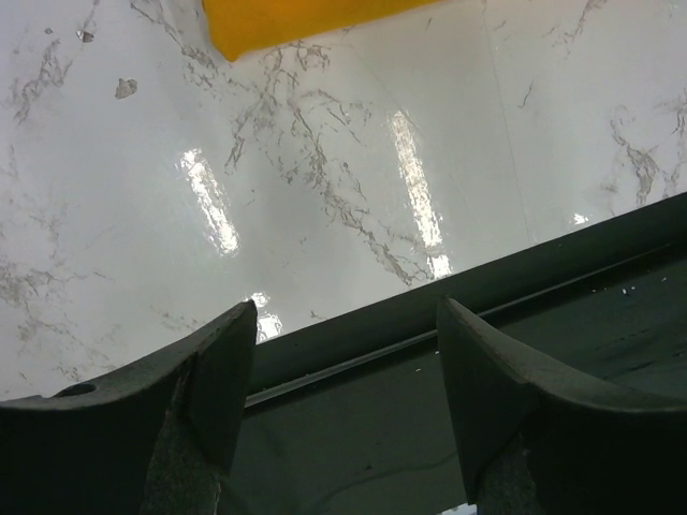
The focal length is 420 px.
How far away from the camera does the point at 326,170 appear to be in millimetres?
208

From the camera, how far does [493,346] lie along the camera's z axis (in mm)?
99

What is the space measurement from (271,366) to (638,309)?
221 mm

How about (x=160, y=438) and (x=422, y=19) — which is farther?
(x=422, y=19)

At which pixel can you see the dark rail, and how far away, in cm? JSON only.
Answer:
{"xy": [515, 311], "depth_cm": 24.6}

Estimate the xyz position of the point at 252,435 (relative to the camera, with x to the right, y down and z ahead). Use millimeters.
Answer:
(-56, 102, 242)

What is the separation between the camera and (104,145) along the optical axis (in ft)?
0.630

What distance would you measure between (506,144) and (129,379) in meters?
0.201

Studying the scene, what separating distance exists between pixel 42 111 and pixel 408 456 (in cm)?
26.4

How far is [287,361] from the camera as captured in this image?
0.772 feet

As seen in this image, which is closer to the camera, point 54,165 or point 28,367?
point 54,165

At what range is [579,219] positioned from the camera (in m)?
0.233

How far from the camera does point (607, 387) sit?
7.6cm

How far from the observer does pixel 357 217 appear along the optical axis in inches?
8.53

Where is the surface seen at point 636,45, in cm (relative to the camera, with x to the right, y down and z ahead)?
(14.5, -10.8, 21.0)

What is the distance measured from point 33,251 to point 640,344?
34.1 cm

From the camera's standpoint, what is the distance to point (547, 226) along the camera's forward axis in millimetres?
232
